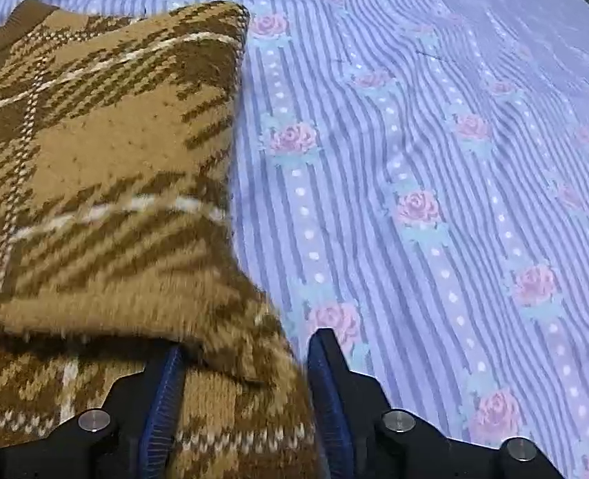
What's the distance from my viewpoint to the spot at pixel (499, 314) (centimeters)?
It's about 14.1 centimeters away.

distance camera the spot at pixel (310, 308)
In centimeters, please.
The depth is 13.4 centimeters.

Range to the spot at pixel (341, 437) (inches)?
It's roughly 3.1 inches from the lens.

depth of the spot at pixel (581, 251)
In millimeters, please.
Around 163 millimeters.

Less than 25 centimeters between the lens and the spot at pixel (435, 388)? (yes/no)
yes

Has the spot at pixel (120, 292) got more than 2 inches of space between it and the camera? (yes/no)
yes

